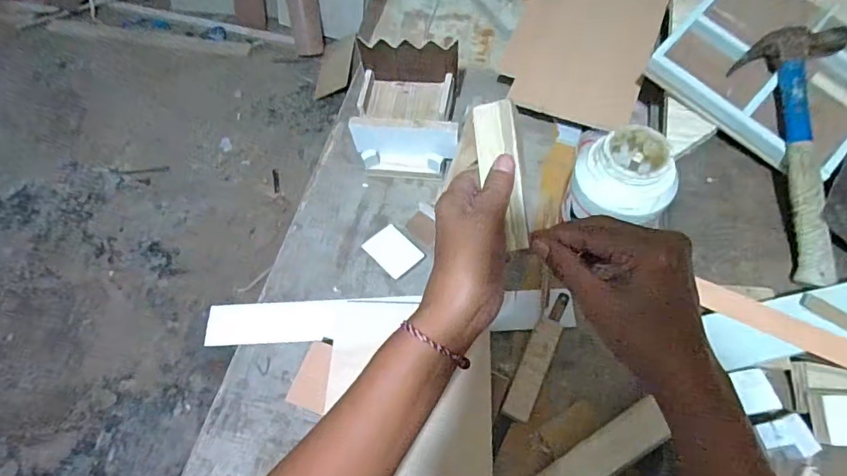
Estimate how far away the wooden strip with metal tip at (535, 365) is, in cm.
48.2
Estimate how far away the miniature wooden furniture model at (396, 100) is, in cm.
62.8
